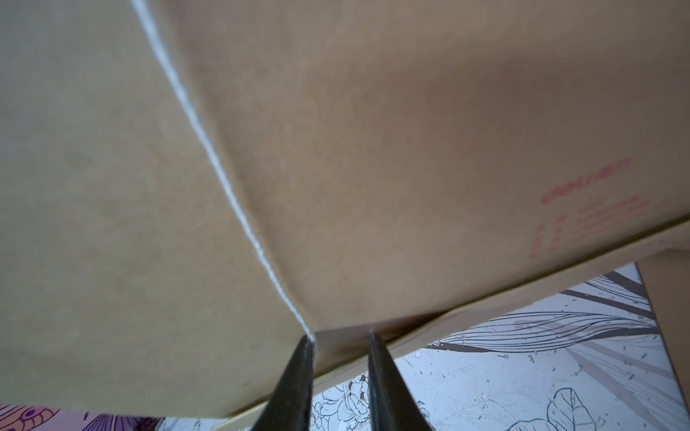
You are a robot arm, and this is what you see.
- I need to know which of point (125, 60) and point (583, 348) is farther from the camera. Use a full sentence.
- Looking at point (125, 60) and point (583, 348), the one further back is point (583, 348).
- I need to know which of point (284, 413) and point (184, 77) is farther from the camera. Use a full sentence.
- Looking at point (284, 413) and point (184, 77), the one further back is point (284, 413).
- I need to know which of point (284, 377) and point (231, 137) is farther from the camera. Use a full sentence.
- Looking at point (284, 377) and point (231, 137), the one further back is point (284, 377).
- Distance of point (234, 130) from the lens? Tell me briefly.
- The camera's distance to point (234, 130) comes out to 43 mm.
